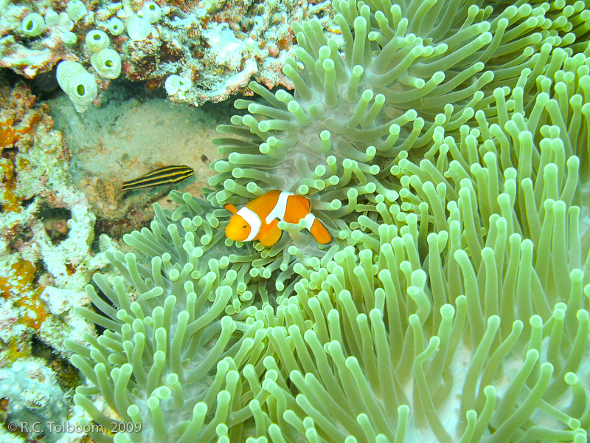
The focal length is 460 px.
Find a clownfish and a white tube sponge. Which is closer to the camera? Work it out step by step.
Clownfish: at (270, 218), depth ≈ 32.5 cm
White tube sponge: at (77, 84), depth ≈ 36.1 cm
Compare the depths: 32.5 < 36.1
Answer: clownfish
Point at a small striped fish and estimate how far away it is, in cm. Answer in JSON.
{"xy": [159, 177], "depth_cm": 42.5}
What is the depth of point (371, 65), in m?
0.323
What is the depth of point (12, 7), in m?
0.332
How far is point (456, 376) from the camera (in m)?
0.239
